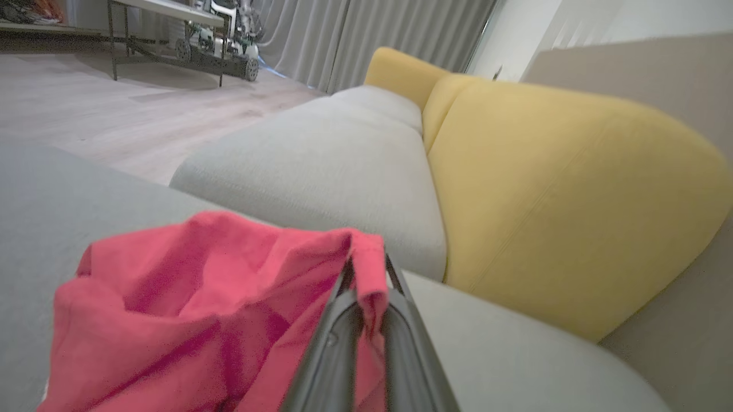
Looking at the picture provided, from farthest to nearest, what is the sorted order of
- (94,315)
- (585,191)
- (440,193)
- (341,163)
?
(440,193)
(341,163)
(585,191)
(94,315)

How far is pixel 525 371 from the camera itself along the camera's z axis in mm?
298

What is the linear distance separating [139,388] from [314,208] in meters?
0.396

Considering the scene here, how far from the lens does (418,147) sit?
110.4 cm

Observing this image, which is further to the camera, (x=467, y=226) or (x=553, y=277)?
(x=467, y=226)

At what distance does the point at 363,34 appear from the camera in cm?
308.5

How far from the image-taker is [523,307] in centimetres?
46.8

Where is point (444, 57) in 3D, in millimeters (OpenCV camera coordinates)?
(856, -1613, 3079)

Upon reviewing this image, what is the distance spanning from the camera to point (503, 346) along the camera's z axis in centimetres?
32.1

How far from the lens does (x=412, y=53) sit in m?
3.106

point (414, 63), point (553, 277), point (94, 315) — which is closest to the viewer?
point (94, 315)

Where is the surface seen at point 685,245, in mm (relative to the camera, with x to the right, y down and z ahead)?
(441, 54, 373)

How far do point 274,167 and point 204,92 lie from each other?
5.804 ft

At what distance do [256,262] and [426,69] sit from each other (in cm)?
249.0

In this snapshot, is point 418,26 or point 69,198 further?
point 418,26

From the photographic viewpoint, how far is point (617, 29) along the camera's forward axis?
1.149 m

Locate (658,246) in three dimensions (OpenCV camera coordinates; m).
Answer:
(0.405, 0.056, 0.380)

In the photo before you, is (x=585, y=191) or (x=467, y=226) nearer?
(x=585, y=191)

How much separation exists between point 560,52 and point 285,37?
2.941 metres

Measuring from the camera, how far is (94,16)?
1.711m

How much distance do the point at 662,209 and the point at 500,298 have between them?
0.825ft

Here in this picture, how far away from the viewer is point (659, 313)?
441 millimetres

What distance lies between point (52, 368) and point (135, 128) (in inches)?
56.74
